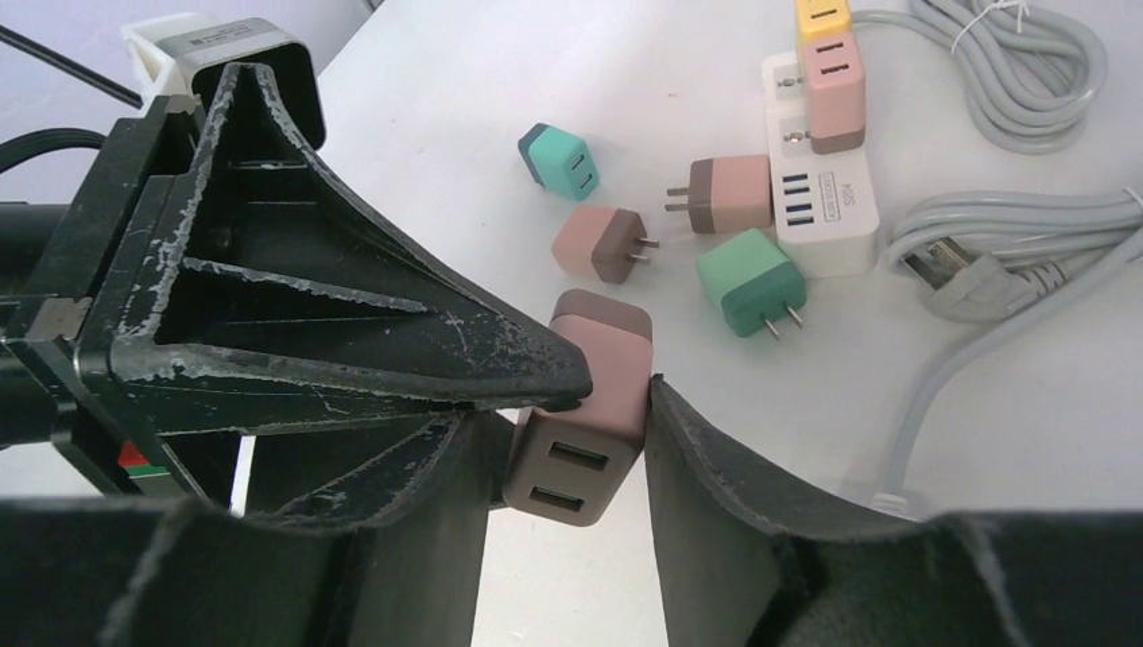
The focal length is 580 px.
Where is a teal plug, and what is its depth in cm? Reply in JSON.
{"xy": [751, 279], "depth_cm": 29.1}
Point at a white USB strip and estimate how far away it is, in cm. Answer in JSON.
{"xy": [826, 221], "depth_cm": 29.1}
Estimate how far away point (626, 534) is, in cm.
27.2
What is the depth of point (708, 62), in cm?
44.0
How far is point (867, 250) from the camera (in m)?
0.287
